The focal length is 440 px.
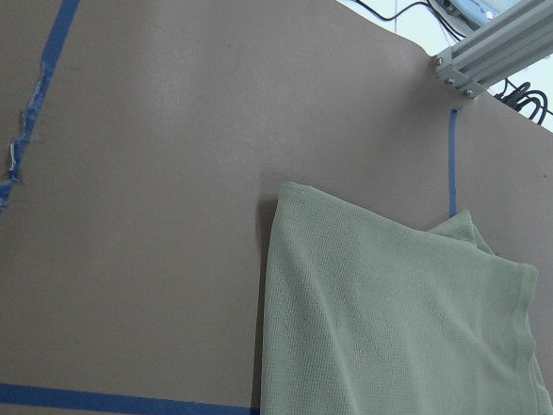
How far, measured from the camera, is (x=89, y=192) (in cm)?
28.4

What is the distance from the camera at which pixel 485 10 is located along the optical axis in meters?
0.81

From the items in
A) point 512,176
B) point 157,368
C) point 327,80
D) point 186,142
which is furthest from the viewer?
point 512,176

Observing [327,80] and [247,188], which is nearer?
[247,188]

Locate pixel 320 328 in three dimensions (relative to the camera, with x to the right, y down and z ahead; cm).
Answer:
(3.5, 9.5, 34.1)

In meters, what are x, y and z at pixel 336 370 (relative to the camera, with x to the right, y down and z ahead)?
(0.046, 0.125, 0.334)

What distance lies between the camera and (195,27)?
1.186 feet

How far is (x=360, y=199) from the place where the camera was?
40.6 centimetres

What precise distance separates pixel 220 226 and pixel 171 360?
0.10m

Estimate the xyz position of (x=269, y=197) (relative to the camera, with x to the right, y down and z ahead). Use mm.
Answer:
(-5, -8, 355)

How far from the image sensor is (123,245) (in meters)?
0.29

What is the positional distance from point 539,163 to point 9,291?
62.0cm

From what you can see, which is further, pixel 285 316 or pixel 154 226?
pixel 285 316

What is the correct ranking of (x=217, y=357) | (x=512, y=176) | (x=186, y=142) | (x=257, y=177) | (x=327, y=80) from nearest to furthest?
1. (x=217, y=357)
2. (x=186, y=142)
3. (x=257, y=177)
4. (x=327, y=80)
5. (x=512, y=176)

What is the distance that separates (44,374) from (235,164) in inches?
7.54

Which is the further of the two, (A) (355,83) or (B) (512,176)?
(B) (512,176)

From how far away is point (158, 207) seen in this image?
0.30 m

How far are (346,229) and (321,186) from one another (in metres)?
0.04

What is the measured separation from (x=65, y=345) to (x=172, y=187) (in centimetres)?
12.3

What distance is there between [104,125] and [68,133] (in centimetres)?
2.4

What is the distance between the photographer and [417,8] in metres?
0.73

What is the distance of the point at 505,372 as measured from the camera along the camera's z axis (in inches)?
17.32

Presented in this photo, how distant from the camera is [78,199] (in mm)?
279
